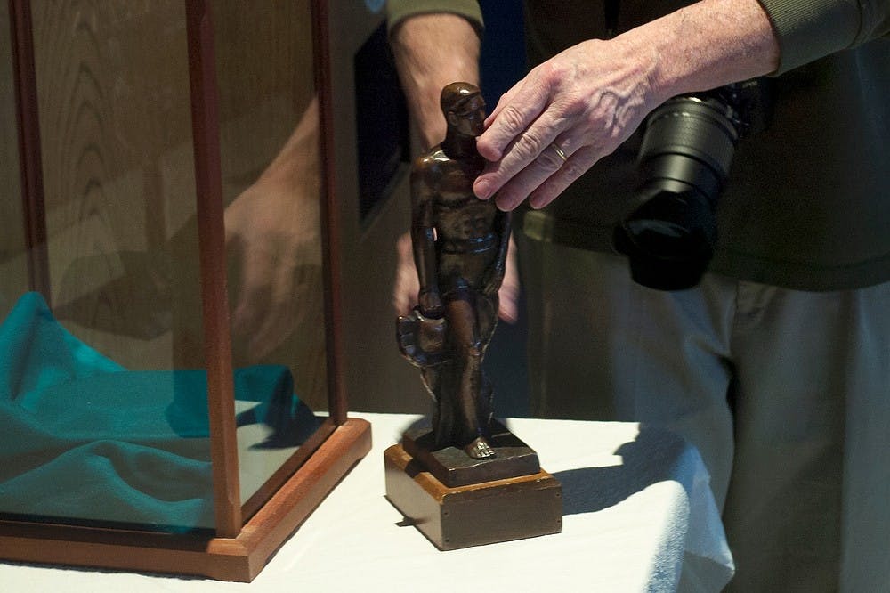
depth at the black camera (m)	1.54
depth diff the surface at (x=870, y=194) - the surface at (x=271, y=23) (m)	0.25
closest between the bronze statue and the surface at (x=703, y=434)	bronze statue
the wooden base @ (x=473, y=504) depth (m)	1.52
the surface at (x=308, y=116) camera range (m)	1.65
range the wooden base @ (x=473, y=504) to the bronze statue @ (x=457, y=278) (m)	0.20
